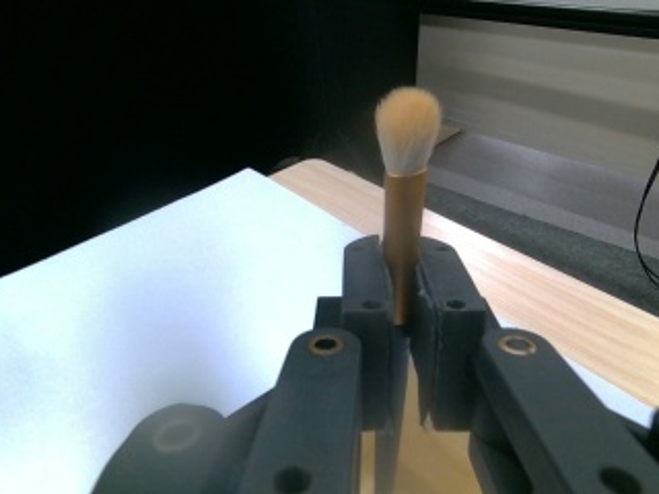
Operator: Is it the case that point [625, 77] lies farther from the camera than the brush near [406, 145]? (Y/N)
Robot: Y.
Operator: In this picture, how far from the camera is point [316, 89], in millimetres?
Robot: 1135mm.
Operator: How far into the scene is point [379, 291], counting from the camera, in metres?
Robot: 0.082m.
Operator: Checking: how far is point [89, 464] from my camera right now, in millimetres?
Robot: 288mm.
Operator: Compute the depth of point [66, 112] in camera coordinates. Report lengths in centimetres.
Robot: 90.4cm.
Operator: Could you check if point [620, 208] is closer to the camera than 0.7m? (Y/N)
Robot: N.
